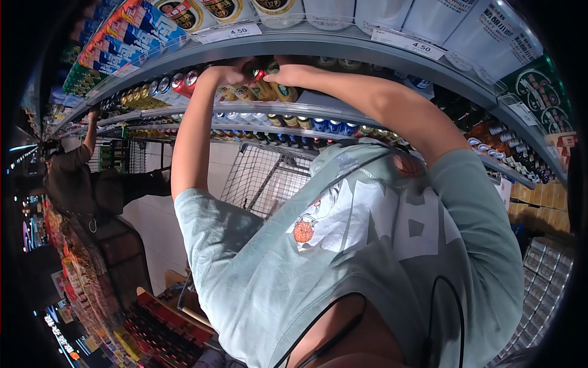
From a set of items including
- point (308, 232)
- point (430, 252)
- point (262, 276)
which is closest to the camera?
point (430, 252)

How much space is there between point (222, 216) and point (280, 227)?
97mm

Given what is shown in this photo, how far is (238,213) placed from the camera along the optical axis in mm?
319

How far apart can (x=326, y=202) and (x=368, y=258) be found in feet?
0.337

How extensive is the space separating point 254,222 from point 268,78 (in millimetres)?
321

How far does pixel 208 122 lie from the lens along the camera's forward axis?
0.322m

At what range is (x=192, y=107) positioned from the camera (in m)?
0.296

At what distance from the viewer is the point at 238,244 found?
274mm

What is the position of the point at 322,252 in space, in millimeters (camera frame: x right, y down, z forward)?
(30, 69, 200)

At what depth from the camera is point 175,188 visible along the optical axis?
30.0 centimetres

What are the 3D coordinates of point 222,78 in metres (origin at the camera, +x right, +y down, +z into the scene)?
(-0.148, -0.227, 0.312)

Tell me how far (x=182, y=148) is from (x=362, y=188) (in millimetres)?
318

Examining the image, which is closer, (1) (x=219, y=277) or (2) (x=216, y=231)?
(1) (x=219, y=277)

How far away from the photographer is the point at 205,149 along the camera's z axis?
325 mm

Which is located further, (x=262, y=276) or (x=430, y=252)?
(x=262, y=276)

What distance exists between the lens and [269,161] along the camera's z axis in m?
1.005

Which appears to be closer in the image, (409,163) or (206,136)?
(409,163)

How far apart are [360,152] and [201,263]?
0.363m

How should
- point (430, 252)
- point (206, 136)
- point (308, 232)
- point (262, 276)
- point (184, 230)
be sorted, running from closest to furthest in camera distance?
point (430, 252), point (262, 276), point (308, 232), point (184, 230), point (206, 136)

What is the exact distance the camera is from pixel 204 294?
0.676 feet

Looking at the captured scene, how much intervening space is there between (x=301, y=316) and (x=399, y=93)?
28.9cm

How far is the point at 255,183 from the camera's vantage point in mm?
1043

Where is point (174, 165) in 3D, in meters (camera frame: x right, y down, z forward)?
(-0.226, -0.047, 0.297)
